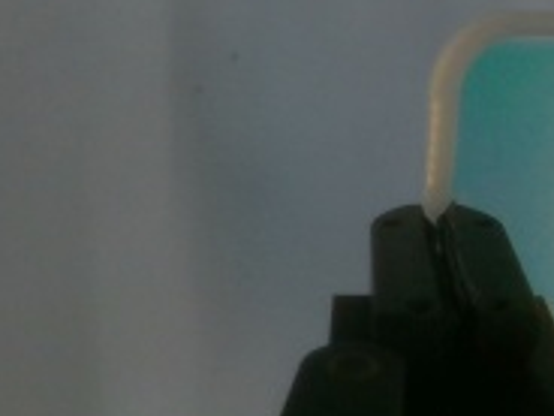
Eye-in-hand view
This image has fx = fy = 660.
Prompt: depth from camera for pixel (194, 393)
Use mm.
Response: Pixel (194, 393) sits about 168 millimetres away.

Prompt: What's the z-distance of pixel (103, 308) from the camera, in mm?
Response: That's 159 millimetres.

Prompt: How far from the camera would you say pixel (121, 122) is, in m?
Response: I'd estimate 0.157 metres.

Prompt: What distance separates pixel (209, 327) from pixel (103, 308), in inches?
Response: I'd say 1.0 inches.

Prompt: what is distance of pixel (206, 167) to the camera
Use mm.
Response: About 164 millimetres from the camera.

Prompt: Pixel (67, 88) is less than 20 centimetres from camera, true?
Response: yes

